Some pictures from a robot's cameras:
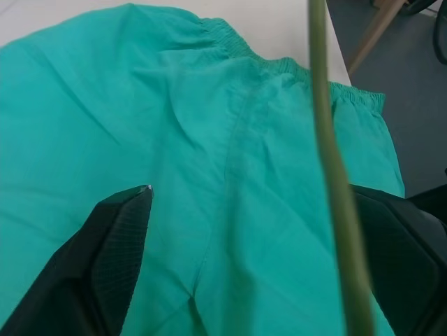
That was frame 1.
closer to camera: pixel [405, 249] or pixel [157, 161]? pixel [405, 249]
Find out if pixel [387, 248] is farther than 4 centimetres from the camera yes
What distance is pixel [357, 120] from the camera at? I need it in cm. 27.2 centimetres
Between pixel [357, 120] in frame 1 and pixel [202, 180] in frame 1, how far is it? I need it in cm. 18.1 centimetres
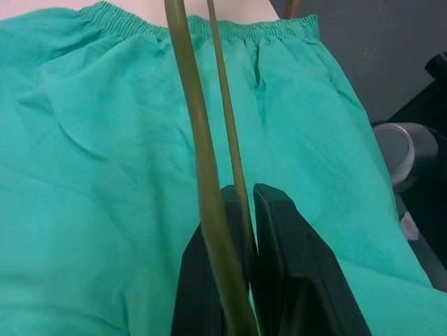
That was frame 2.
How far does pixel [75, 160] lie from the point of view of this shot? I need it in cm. 17.0 centimetres
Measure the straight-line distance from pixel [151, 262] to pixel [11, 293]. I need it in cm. 6.7 centimetres
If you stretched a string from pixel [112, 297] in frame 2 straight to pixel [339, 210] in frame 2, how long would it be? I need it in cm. 12.6 centimetres
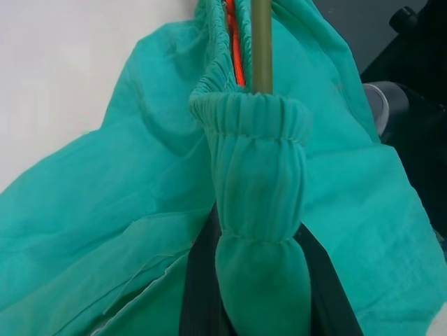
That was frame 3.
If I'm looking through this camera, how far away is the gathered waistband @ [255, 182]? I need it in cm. 5.5 centimetres
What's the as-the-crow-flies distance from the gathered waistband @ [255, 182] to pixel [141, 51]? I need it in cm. 18.4 centimetres
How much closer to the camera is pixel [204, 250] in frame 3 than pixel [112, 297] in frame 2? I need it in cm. 6.4 centimetres
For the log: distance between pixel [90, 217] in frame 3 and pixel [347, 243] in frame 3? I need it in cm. 11.7 centimetres
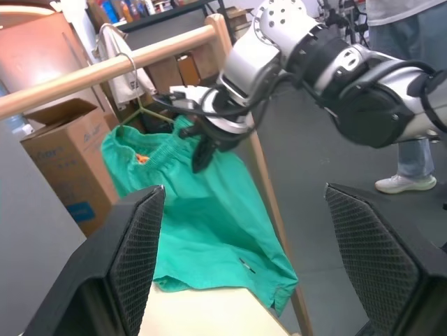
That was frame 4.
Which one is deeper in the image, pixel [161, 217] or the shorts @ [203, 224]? the shorts @ [203, 224]
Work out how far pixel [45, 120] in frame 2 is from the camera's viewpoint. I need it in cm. 18.7 centimetres
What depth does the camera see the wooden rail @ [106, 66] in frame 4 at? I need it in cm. 40.9 centimetres
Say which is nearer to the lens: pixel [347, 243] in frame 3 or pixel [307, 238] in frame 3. pixel [307, 238] in frame 3
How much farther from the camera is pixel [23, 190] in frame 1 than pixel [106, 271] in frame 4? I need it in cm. 9.2 centimetres
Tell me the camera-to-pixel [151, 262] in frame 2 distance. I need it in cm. 13.8 centimetres
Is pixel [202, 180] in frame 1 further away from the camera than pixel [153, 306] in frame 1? yes
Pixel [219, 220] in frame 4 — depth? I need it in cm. 43.4 centimetres
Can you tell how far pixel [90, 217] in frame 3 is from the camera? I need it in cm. 13.3 centimetres
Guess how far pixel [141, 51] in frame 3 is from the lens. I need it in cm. 20.1 centimetres
